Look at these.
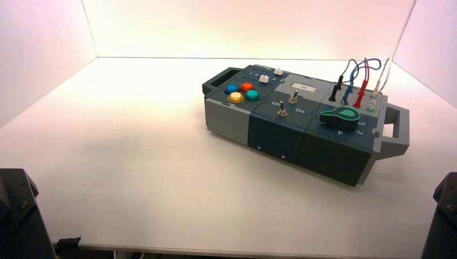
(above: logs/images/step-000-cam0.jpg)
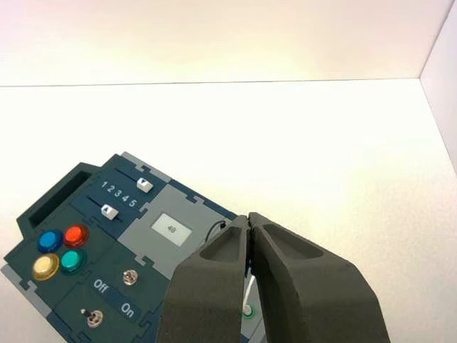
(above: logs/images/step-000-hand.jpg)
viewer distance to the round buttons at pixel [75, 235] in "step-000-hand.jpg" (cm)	38.1
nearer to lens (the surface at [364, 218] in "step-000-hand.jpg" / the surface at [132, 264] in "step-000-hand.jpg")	surface at [132, 264] in "step-000-hand.jpg"
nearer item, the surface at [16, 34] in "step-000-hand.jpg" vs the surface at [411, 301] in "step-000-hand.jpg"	surface at [411, 301] in "step-000-hand.jpg"
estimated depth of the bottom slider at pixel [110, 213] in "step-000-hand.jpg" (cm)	39.1
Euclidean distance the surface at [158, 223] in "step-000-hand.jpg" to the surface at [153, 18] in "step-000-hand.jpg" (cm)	40.9
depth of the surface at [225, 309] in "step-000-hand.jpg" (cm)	6.9
